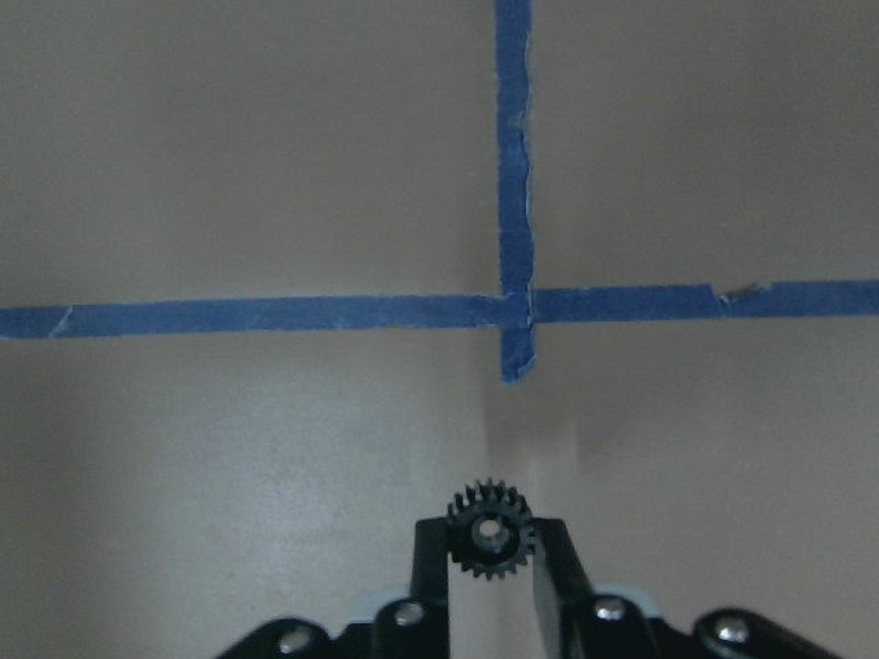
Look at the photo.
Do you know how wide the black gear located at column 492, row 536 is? 19 mm
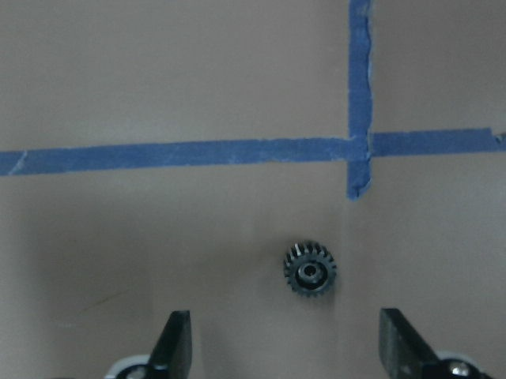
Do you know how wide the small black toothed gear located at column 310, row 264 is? 23 mm
